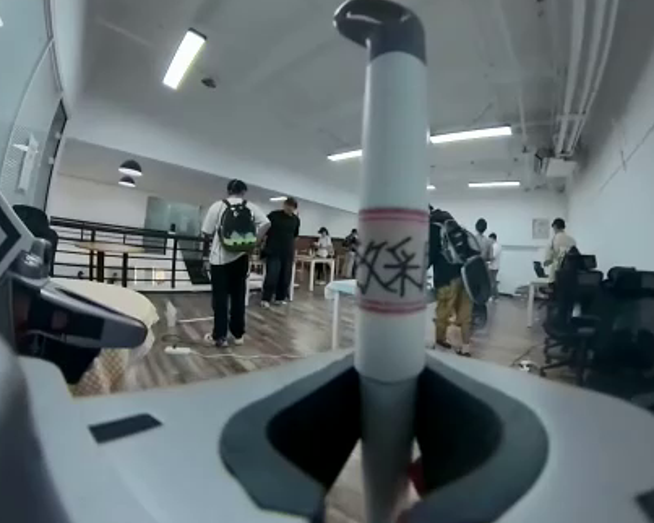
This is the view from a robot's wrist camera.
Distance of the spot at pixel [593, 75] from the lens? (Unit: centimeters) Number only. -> 92.7
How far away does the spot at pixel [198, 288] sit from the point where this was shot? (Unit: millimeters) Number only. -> 4689
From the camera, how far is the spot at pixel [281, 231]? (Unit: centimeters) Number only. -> 396.3
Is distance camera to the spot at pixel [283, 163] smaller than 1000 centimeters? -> Yes
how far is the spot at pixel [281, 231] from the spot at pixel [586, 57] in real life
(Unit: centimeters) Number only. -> 437.5
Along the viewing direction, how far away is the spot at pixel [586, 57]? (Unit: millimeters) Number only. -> 873
